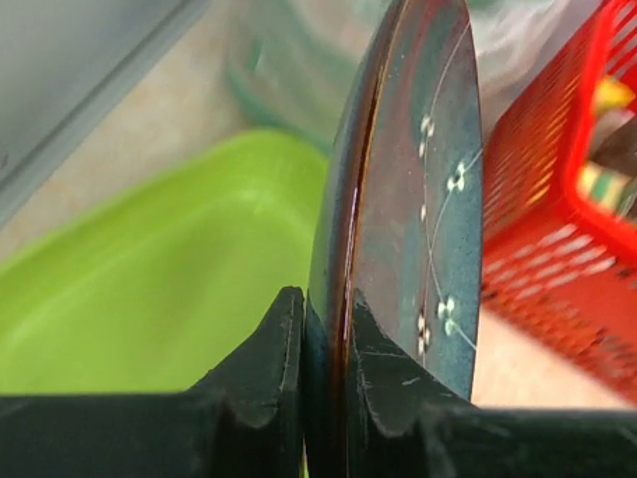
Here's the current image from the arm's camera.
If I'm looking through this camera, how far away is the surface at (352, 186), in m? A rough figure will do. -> 0.11 m
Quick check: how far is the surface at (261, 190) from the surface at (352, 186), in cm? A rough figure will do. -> 44 cm
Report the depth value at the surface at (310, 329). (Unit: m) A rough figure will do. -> 0.11 m
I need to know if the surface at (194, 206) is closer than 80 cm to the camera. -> Yes
